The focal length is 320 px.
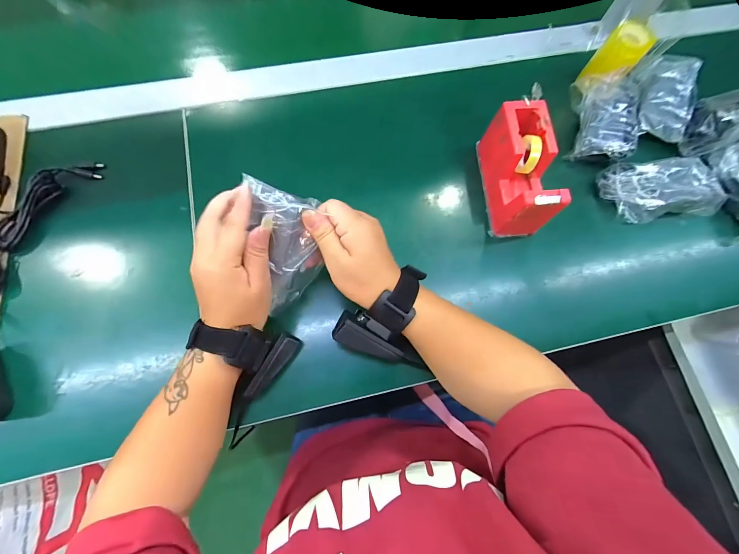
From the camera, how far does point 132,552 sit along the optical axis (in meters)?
0.221

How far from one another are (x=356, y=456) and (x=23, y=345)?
1.298 ft

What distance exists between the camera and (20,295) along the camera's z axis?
34.4 cm

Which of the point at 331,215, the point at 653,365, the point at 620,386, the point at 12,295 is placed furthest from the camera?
the point at 620,386

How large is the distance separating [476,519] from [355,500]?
0.357 feet

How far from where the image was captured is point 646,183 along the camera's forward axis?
387 mm

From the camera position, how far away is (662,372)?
0.467 meters

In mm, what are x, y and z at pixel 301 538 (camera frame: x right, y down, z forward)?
(-51, 197, 238)

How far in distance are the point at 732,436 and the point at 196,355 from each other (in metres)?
1.034

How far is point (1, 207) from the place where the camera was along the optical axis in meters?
0.349

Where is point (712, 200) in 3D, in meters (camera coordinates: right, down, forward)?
(0.418, -0.094, 0.387)

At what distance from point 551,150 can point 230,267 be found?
0.338m

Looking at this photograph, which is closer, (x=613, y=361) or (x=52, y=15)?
(x=613, y=361)

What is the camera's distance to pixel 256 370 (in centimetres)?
29.7

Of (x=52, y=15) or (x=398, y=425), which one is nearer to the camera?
(x=398, y=425)

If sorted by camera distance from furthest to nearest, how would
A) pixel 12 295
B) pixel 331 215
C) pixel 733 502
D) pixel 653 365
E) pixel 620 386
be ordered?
pixel 620 386
pixel 653 365
pixel 733 502
pixel 12 295
pixel 331 215

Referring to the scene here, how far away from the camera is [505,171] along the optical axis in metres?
0.354

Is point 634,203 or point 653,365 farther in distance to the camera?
point 653,365

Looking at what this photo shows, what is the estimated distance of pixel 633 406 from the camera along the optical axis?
0.536m

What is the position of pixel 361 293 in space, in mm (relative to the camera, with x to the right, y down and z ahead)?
(-7, 14, 269)

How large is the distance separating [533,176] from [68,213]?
54.6cm

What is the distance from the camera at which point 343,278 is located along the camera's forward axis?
0.876 feet

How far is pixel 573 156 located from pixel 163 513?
57.6cm
